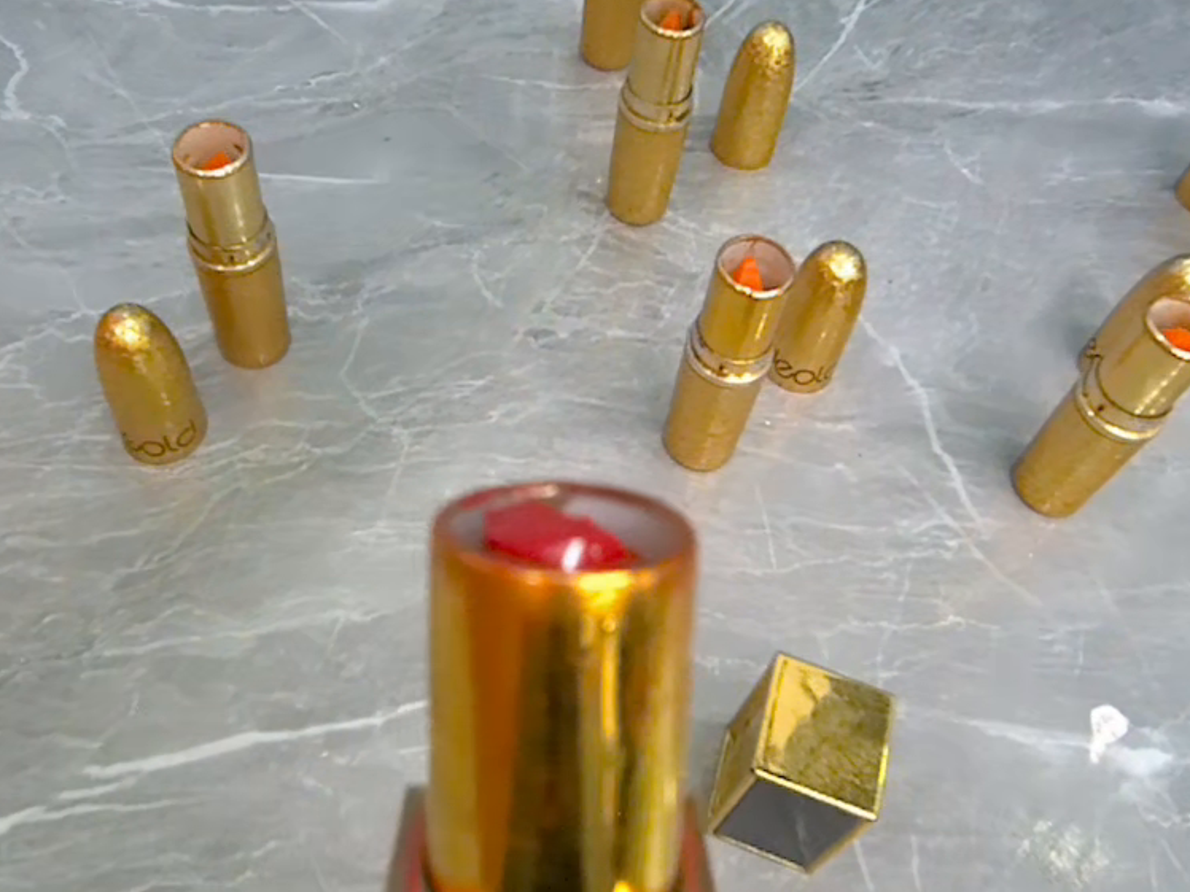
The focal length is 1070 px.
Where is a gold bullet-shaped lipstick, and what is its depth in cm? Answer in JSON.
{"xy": [724, 366], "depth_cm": 23.3}
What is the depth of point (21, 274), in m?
0.276
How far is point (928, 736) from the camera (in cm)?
23.0
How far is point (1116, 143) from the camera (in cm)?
34.3
